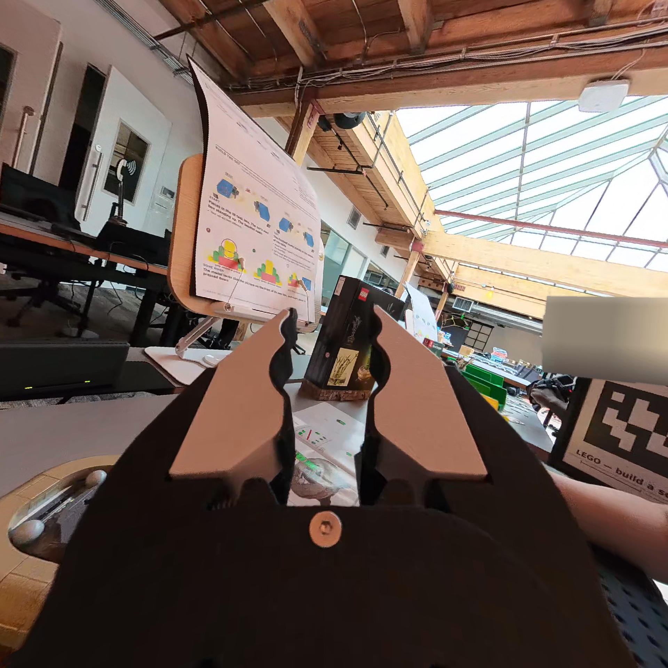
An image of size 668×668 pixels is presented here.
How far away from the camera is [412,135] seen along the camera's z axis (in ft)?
16.02

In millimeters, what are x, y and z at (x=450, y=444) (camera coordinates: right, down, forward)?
(29, 27, 69)

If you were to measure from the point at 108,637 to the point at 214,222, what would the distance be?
455mm

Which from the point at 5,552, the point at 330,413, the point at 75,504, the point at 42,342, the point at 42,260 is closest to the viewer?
the point at 5,552

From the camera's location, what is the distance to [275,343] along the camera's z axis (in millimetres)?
105

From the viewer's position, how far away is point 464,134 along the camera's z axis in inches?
181.58

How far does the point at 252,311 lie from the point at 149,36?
453.0 centimetres

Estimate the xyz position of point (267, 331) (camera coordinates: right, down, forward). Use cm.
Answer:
(-2.6, -0.1, 11.2)

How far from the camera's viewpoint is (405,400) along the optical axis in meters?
0.08

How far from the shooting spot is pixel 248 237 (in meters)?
0.47

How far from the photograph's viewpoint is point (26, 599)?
4.39 inches

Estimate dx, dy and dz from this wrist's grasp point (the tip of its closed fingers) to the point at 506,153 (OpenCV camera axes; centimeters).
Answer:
(295.0, -307.8, 464.2)

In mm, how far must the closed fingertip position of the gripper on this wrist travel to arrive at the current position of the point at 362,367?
513

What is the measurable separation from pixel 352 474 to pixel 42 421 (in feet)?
1.09

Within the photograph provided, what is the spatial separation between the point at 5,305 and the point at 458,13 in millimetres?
4263

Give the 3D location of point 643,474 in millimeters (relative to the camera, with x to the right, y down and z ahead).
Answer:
(629, 285, 570)

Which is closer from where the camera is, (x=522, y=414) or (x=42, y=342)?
(x=42, y=342)

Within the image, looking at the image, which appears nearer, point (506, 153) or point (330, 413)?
point (330, 413)

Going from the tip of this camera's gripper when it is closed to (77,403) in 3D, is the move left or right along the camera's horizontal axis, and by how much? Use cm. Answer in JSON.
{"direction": "left", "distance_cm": 28.1}

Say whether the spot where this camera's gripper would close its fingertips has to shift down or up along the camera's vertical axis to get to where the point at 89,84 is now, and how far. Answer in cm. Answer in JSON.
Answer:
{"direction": "up", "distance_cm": 265.6}

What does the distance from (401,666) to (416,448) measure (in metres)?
0.04

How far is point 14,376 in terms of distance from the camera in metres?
0.28

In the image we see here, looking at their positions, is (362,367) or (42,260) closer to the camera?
(362,367)

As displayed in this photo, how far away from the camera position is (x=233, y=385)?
0.283 feet

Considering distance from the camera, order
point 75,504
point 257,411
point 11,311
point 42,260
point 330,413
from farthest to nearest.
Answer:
point 11,311 → point 42,260 → point 330,413 → point 75,504 → point 257,411

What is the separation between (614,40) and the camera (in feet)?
5.74

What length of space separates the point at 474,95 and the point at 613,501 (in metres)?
3.04
